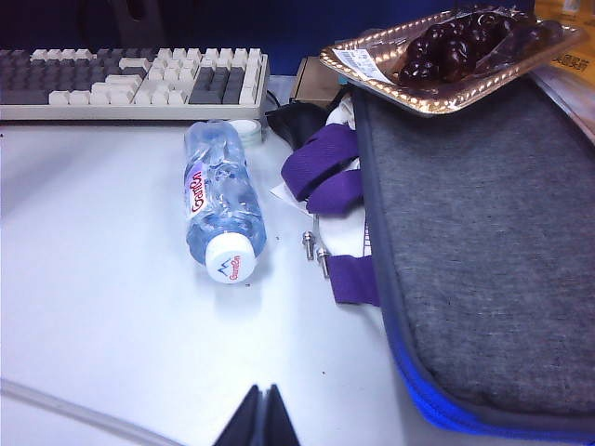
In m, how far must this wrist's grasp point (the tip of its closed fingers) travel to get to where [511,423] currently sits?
0.112

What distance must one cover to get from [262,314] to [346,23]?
498mm

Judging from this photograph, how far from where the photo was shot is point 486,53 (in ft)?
1.252

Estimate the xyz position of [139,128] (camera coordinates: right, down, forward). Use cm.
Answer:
(-19.5, -11.2, 50.9)

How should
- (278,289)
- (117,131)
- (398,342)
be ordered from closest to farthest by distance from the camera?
(398,342) < (278,289) < (117,131)

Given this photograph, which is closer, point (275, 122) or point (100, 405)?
point (100, 405)

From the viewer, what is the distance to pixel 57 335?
10.46 inches

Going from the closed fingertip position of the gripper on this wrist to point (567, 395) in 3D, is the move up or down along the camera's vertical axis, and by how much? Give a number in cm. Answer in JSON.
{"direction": "down", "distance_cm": 3.0}

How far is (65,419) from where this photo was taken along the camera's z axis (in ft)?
0.727

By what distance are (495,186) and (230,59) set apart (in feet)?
1.321

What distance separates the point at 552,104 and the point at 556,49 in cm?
6.0

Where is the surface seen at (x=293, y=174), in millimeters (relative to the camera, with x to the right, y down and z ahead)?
(-8, -42, 370)

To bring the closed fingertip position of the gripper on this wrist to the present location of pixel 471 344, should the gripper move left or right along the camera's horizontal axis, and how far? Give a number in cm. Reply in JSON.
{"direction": "right", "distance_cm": 8.1}

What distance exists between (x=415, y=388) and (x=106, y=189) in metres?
0.342

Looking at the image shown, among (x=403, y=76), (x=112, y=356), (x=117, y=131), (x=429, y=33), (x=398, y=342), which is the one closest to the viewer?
(x=398, y=342)

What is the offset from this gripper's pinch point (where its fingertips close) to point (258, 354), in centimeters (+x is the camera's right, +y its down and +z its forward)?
(-1.7, 4.2, 15.7)

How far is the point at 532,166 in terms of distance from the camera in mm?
286

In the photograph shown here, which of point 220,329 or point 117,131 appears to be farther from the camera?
point 117,131

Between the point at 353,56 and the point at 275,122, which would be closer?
the point at 353,56

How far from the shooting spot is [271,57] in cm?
66.0

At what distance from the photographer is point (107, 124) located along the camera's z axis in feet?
1.700

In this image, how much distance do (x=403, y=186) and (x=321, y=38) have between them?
445 mm

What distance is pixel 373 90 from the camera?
319 mm

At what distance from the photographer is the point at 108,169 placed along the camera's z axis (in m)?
0.432

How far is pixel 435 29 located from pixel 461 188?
7.74 inches

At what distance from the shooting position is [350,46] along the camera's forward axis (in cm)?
37.4

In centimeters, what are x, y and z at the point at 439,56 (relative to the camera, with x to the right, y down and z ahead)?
(11.4, -13.8, 35.4)
